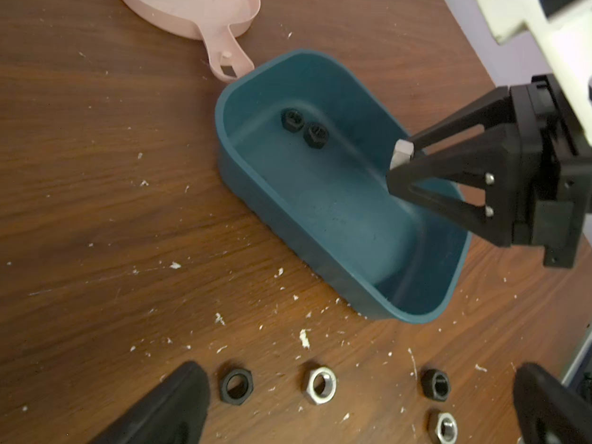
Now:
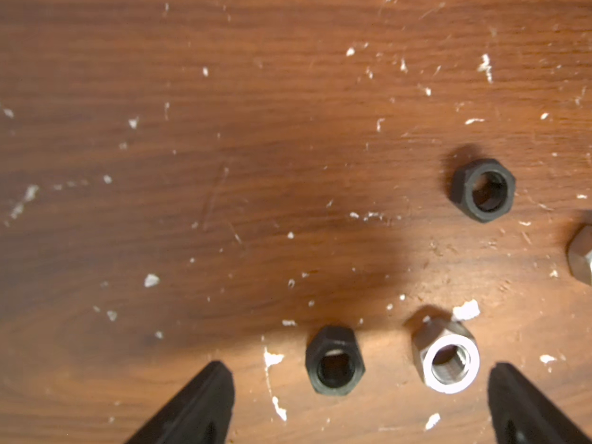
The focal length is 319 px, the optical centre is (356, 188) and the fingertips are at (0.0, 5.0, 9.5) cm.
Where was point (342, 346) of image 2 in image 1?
out of view
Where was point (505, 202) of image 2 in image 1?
[249, 388]
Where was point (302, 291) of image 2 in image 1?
out of view
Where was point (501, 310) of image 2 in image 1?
out of view
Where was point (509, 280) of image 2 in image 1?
[274, 429]
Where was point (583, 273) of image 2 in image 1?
[312, 400]
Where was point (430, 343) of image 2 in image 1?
out of view
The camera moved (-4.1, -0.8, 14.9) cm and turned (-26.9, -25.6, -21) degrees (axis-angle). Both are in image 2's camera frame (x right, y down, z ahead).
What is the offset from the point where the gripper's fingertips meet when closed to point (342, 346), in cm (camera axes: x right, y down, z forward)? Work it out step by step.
Same point in image 1: out of view, so can't triangulate
Depth by eye ≈ 11.8 cm
Right of the camera ≈ -0.5 cm
Down from the camera ≈ 5.5 cm
Offset = (right, down, depth) − fingertips = (-0.5, 5.5, 11.8) − (0.0, 5.0, 9.5) = (-0.5, 0.5, 2.3) cm
Is that point where the fingertips would close? no
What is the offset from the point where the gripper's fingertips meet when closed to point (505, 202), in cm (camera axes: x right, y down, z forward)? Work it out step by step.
Same point in image 1: (249, 388)
Lens distortion: small
With the camera's turn undone = (249, 388) rotated by (26.9, 25.6, 21) degrees = (372, 195)
Disparity in x = 372 − 505 = -133 px
Pixels from centre = 372 − 356 = 16 px
Depth = (focal length × move right − pixels from centre × move ahead) / disparity = (319 × (-4.1) − 16 × 14.9) / (-133) = (-1307.9 − 238.4) / (-133) = -1546.3 / (-133) = 11.6 cm
Right of the camera = (x − centre x) × depth / focal length = (505 − 356) × 11.6 / 319 = 5.4 cm
Down from the camera = (y − centre y) × depth / focal length = (202 − 188) × 11.6 / 319 = 0.5 cm
Offset = (right, down, depth) − fingertips = (5.4, 0.5, 11.6) − (0.0, 5.0, 9.5) = (5.4, -4.5, 2.1) cm
Is that point where the fingertips would close? no
